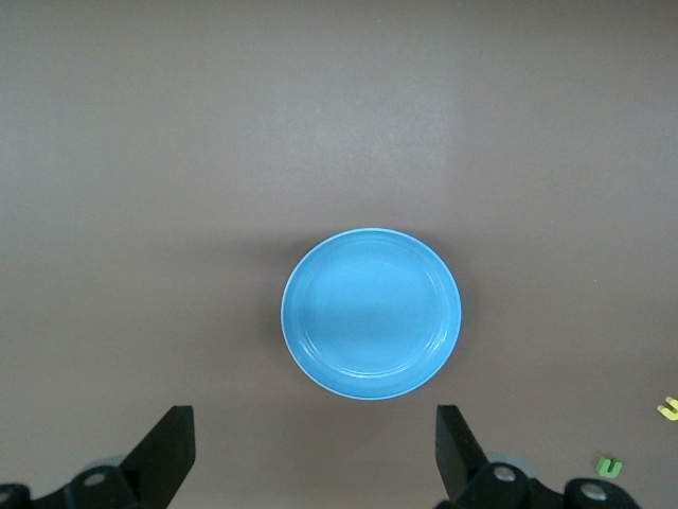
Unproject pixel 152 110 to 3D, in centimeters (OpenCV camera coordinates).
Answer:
(-20.4, -15.9, 43.8)

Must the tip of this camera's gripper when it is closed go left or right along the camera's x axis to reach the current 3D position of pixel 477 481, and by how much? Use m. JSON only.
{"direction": "right", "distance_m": 0.044}

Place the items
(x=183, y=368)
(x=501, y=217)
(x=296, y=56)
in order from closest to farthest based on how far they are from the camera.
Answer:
(x=296, y=56) < (x=501, y=217) < (x=183, y=368)

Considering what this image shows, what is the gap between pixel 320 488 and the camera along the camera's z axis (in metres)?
0.519

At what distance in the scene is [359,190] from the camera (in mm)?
451

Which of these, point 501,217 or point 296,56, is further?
point 501,217

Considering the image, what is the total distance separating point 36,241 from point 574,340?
0.634m

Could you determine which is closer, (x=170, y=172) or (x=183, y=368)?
(x=170, y=172)

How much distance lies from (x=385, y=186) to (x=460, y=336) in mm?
196

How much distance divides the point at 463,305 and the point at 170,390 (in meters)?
0.366

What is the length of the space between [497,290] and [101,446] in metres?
0.522

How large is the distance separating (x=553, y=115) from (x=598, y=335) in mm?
259

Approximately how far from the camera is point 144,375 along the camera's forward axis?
493 millimetres

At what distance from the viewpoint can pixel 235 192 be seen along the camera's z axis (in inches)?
17.82

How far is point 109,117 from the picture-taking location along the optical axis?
0.439m

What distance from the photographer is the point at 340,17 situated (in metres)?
0.421

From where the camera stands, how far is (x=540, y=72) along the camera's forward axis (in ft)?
1.405

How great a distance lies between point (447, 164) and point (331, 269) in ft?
0.563

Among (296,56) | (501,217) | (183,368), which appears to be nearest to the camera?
(296,56)

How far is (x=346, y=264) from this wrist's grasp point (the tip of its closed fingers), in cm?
30.1

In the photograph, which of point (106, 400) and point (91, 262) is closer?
point (91, 262)

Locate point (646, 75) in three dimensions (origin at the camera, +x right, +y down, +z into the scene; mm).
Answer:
(320, -193, 428)

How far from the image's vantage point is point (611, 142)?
440mm

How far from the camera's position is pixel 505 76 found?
42.9cm

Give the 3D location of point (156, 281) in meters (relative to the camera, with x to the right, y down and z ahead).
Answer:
(-0.215, 0.026, 0.472)

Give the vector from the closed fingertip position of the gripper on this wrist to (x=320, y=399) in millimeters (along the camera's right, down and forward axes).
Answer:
(-16, 107, 332)

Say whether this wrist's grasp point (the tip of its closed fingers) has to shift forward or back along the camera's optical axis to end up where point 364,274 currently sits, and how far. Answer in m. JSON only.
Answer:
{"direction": "forward", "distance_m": 0.298}
